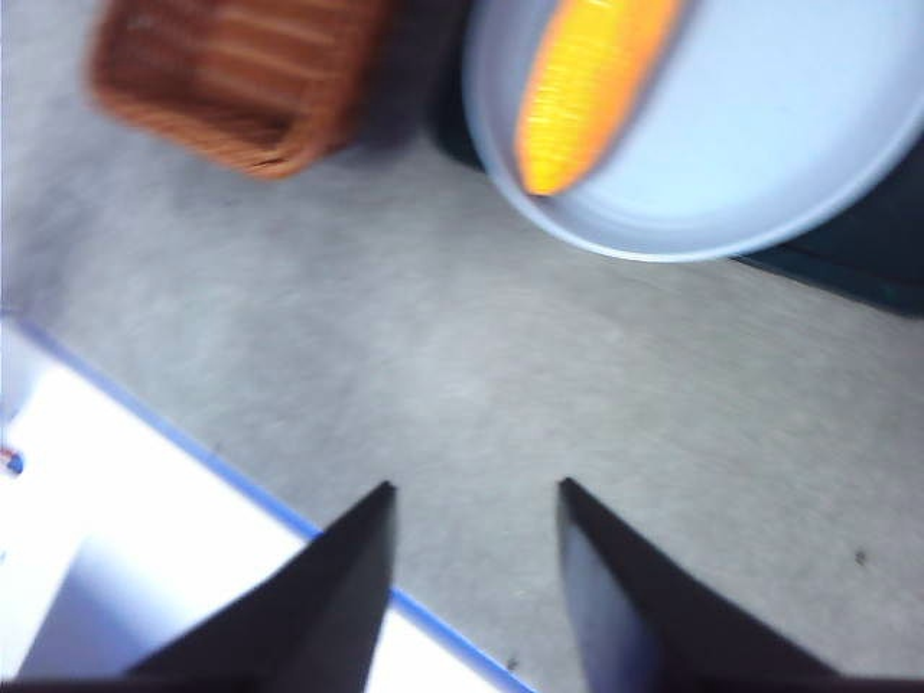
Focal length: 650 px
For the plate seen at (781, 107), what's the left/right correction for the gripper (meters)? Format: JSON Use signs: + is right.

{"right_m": 0.132}

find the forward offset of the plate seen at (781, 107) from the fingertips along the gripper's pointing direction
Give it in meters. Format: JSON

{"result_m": 0.196}

